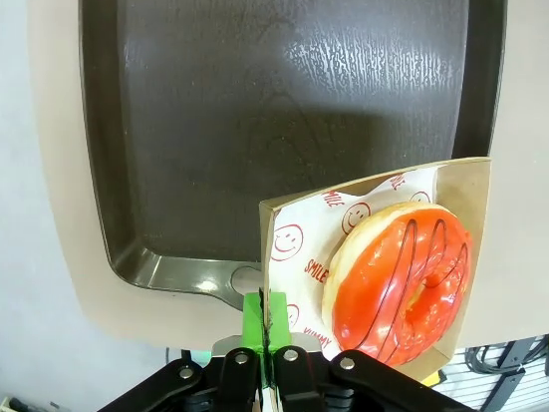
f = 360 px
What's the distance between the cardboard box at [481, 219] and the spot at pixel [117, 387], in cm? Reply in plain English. The cardboard box at [481, 219] and the spot at pixel [117, 387] are 200 cm apart.
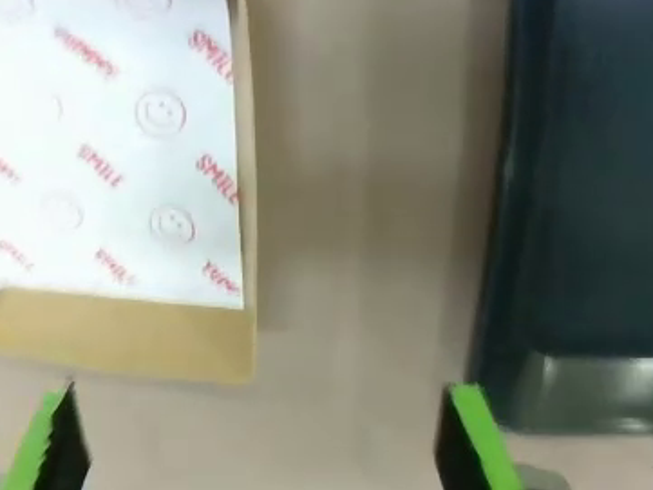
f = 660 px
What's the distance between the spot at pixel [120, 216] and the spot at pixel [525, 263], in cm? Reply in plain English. The spot at pixel [120, 216] and the spot at pixel [525, 263] are 15 cm apart.
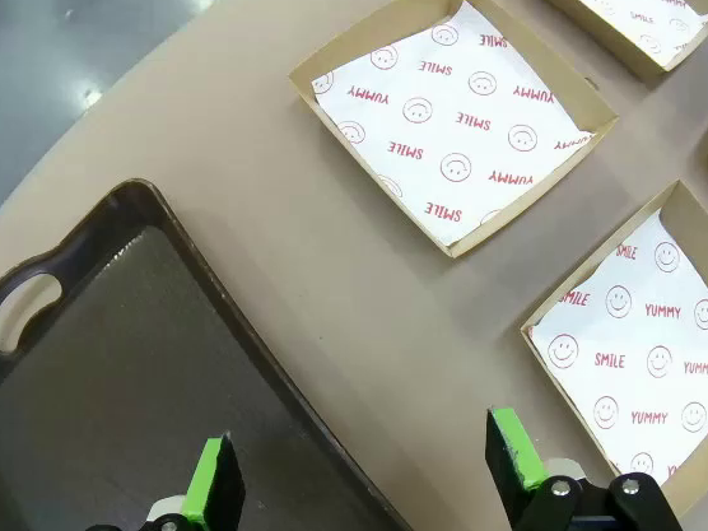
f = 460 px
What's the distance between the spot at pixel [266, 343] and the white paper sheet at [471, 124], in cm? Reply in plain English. The spot at pixel [266, 343] and the white paper sheet at [471, 124] are 17 cm apart.
